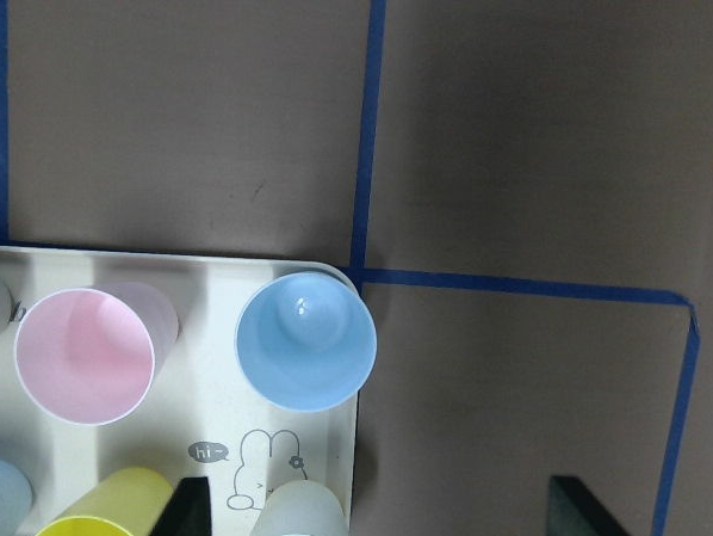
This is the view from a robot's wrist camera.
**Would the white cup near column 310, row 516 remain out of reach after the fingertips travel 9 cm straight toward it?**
yes

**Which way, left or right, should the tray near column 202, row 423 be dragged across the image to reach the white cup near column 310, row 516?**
right

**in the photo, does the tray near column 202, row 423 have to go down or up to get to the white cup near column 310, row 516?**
down

